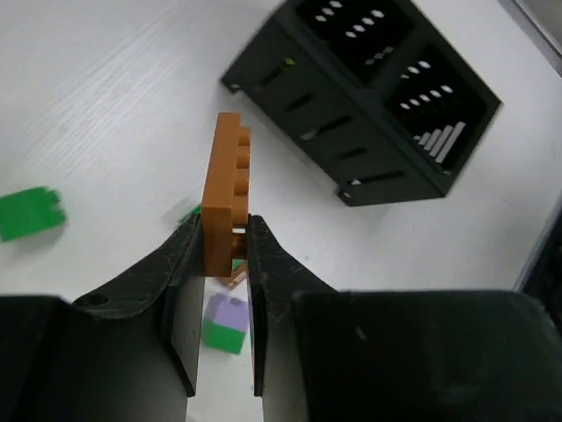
Any idea how wide the black box is? Use mm. Answer in JSON. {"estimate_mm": 182}
How far back from the lens is the black box? Use mm. Answer in JSON. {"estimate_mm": 286}
Compute the depth of the orange lego at pixel x=224, y=208 in camera coordinates. Use mm. Answer in JSON. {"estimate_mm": 124}
Distance from the green brick at pixel x=222, y=338 to the orange lego at pixel x=224, y=208? Use mm. Answer in JSON. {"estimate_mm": 79}
